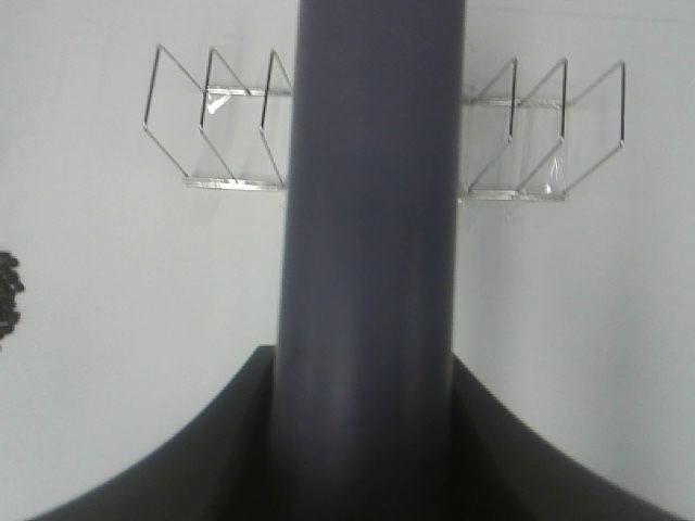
Camera-to-spot at 166,424 range? (Unit: mm)
405 millimeters.
Which is the more faraway one, the spot at 568,481 or the spot at 75,251?
The spot at 75,251.
what's the real distance the spot at 166,424 to the spot at 506,114
(Unit: mm)
356 millimeters.
Q: distance between the spot at 568,481 and the spot at 75,251? (Unit: mm)
431 millimeters.
